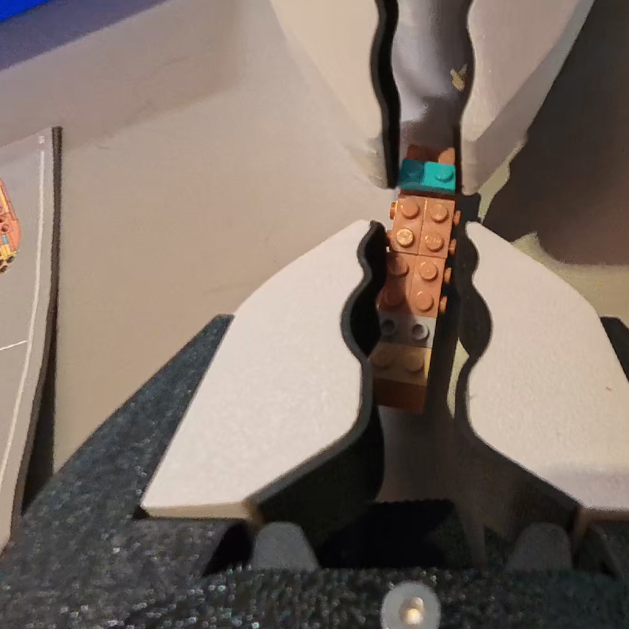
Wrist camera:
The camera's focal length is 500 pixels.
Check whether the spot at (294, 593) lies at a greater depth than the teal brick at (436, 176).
No.
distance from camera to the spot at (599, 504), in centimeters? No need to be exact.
6
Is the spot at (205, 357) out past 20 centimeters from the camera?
No.
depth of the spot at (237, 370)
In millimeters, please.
87
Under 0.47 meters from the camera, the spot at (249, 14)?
Yes.
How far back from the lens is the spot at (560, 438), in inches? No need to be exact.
3
